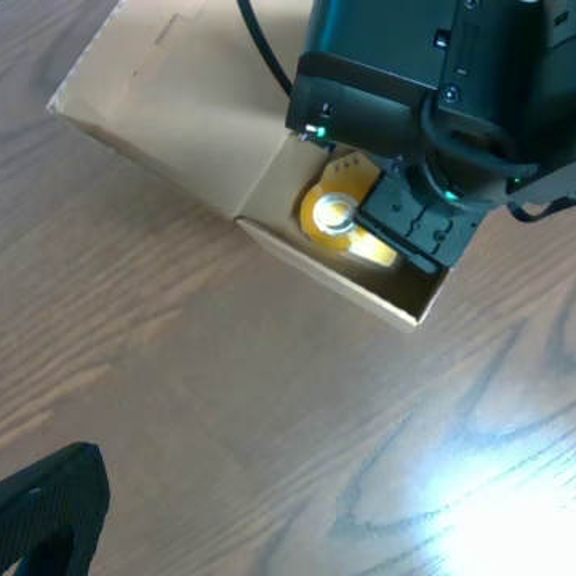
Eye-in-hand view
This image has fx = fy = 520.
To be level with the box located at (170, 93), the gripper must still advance 0.314 metres.
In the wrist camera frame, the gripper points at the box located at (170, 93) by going up.
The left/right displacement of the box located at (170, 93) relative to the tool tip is 0.119 metres left.
